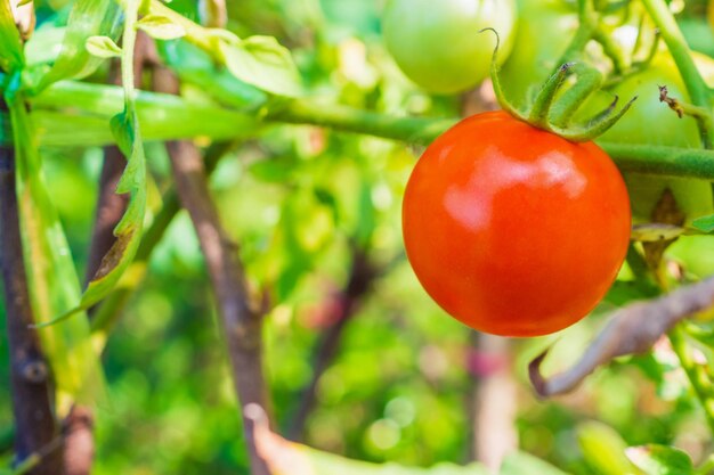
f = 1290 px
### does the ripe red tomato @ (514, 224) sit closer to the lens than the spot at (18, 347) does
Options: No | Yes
Yes

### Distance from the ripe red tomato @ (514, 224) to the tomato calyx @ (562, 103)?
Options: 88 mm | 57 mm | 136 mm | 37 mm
37 mm

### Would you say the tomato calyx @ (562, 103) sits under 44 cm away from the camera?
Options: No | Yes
Yes

